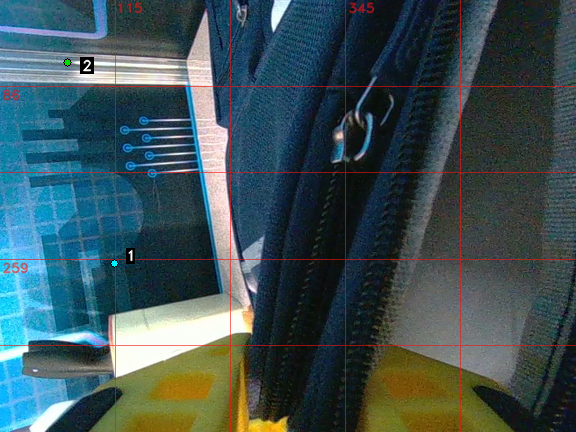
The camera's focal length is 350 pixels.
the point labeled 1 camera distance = 68.0 cm
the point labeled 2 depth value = 64.9 cm
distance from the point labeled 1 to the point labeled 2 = 38.6 cm
